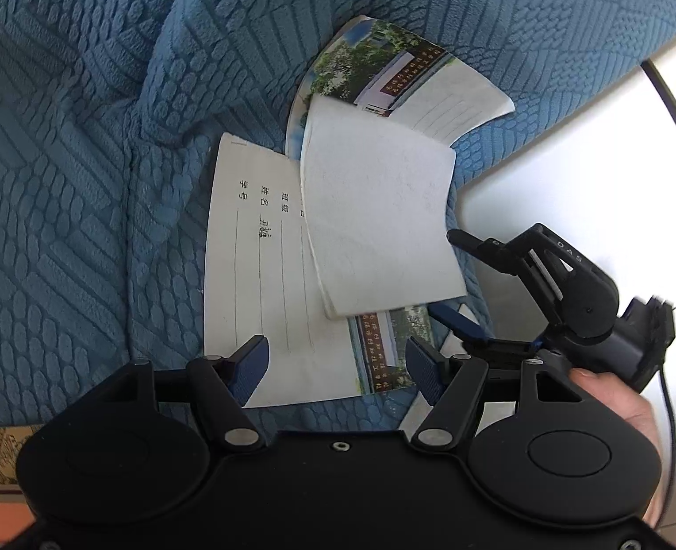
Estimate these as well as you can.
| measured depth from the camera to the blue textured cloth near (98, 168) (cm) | 14.5 |
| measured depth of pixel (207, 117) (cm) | 18.6 |
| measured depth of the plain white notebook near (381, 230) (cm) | 28.0 |
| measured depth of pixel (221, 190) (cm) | 19.8 |
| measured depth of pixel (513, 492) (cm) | 4.2 |
